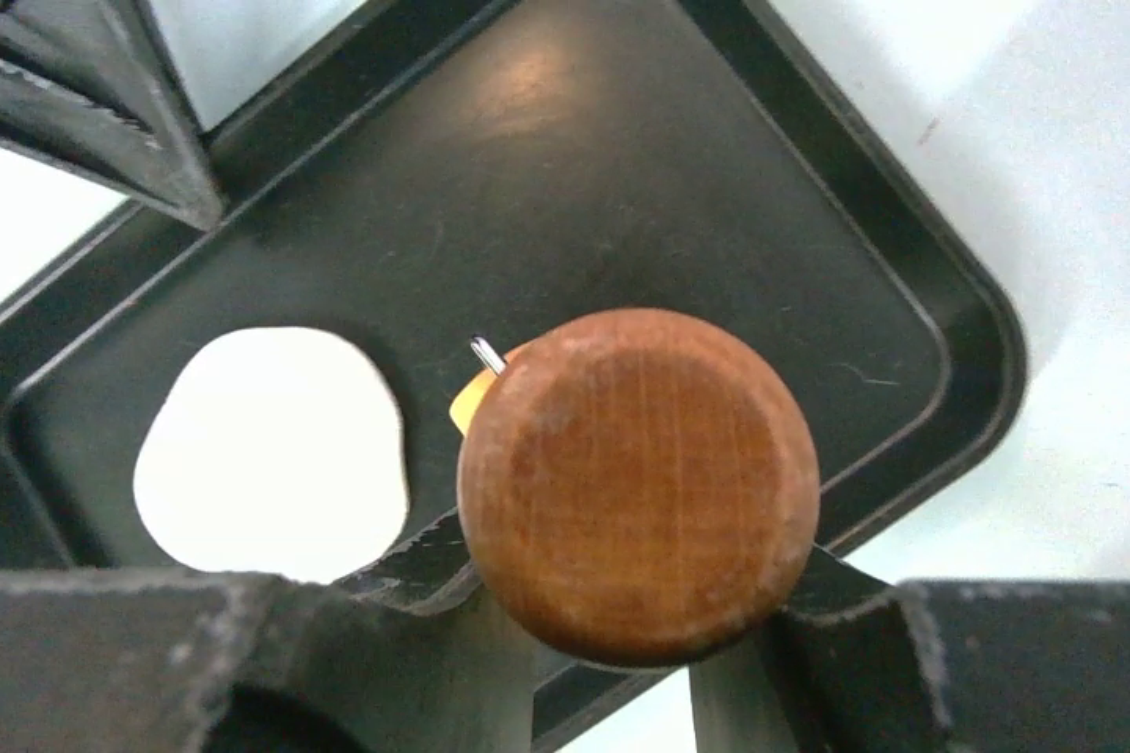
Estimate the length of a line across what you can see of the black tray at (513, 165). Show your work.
Physical size ≈ 34.7 cm
Edges: (0, 306), (1008, 306)
Size in pixels = 1008 - 0 = 1008 px
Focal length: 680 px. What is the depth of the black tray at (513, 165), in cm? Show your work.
Distance = focal length × physical size / size in pixels = 680 × 34.7 / 1008 = 23.4 cm
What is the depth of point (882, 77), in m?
0.23
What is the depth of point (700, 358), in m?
0.07
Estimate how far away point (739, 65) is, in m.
0.23
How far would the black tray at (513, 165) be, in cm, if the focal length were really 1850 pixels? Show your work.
Distance = focal length × physical size / size in pixels = 1850 × 34.7 / 1008 = 63.7 cm
